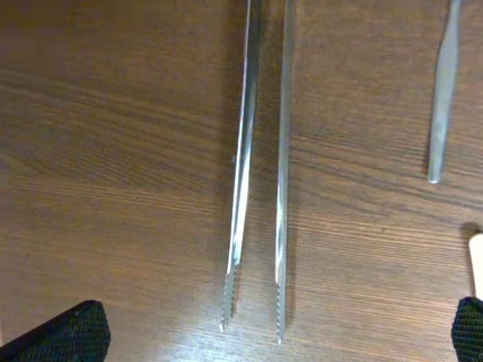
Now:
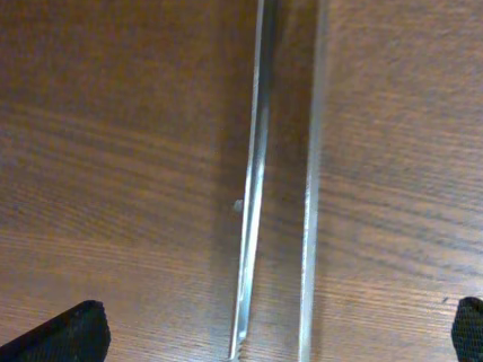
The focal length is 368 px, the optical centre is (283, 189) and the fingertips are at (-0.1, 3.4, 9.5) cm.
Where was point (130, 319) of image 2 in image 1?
[154, 250]
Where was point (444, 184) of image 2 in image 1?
[377, 142]
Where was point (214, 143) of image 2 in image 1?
[218, 115]
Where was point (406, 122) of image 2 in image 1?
[350, 98]
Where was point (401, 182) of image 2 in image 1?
[347, 141]
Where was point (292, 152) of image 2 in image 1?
[272, 120]
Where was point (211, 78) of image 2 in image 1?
[214, 66]
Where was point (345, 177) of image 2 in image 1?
[309, 138]
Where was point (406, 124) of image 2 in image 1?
[350, 100]
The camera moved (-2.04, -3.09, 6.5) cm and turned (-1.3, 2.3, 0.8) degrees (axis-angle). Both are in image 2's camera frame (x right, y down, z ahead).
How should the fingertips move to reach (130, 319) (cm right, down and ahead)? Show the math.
In image 1: (154, 250)
Lens distortion: small
Corrected for the turn = (154, 250) rotated by (1.3, -2.3, -0.8) degrees = (138, 244)
Shift in y = 244 - 319 = -75 px
Pixels from centre = 244 - 189 = 55 px
Depth = (focal length * move down - pixels from centre * move ahead) / shift = (368 * (-3.09) - 55 * 6.5) / (-75) = (-1137.12 - 357.5) / (-75) = -1494.62 / (-75) = 19.9 cm
Right of the camera ≈ -8.4 cm
Down from the camera ≈ 7.2 cm
From the fingertips = (right, down, depth) - fingertips = (-8.4, 7.2, 19.9) - (-0.1, 3.4, 9.5) = (-8.3, 3.8, 10.4) cm
Between the fingers? no
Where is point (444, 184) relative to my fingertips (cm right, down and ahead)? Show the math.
In image 1: (377, 142)
Lens distortion: small
Corrected for the turn = (377, 142) rotated by (1.3, -2.3, -0.8) degrees = (361, 133)
Shift in x = 361 - 444 = -83 px
Pixels from centre = 361 - 283 = 78 px
Depth = (focal length * move right - pixels from centre * move ahead) / shift = (368 * (-2.04) - 78 * 6.5) / (-83) = (-750.72 - 507) / (-83) = -1257.72 / (-83) = 15.2 cm
Right of the camera = (x - centre x) * depth / focal length = (444 - 283) * 15.2 / 368 = 6.6 cm
Down from the camera = (y - centre y) * depth / focal length = (184 - 189) * 15.2 / 368 = -0.2 cm
From the fingertips = (right, down, depth) - fingertips = (6.6, -0.2, 15.2) - (-0.1, 3.4, 9.5) = (6.7, -3.6, 5.7) cm
Between the fingers? no
